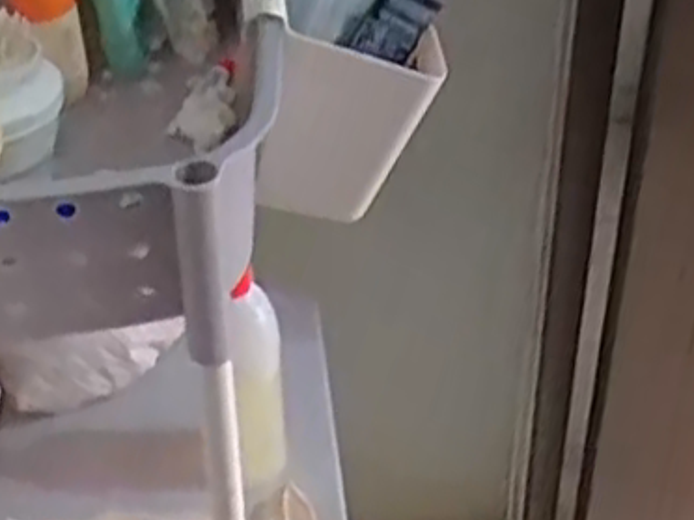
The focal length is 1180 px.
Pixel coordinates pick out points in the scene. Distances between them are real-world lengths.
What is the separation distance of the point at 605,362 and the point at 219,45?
0.788m

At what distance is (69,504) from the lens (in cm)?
92.3

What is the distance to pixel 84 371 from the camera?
38.62 inches

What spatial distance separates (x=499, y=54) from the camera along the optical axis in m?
0.935

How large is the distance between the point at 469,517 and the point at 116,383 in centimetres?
63.3

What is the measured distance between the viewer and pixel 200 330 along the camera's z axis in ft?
1.855

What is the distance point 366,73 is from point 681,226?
74.3 cm

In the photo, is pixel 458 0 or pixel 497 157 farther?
pixel 497 157

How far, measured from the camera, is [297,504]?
90.3 centimetres

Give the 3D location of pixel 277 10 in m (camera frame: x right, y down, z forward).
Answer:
(-0.036, -0.130, 0.607)

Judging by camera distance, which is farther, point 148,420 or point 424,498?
point 424,498

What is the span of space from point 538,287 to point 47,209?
826 mm

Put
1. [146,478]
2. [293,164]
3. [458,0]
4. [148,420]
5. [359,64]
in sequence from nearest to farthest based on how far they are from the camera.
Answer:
1. [359,64]
2. [293,164]
3. [458,0]
4. [146,478]
5. [148,420]

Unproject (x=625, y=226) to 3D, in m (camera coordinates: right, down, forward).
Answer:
(0.301, -0.037, 1.289)

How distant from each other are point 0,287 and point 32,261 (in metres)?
0.024

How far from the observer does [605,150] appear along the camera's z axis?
3.939ft

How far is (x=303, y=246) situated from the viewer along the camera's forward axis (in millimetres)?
1244

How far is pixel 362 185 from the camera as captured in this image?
26.81 inches

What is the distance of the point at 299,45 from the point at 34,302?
7.27 inches

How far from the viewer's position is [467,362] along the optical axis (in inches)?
53.00

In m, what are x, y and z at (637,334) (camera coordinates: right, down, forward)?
(0.335, 0.086, 1.384)

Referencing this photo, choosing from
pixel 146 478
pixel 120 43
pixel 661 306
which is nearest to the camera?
pixel 120 43
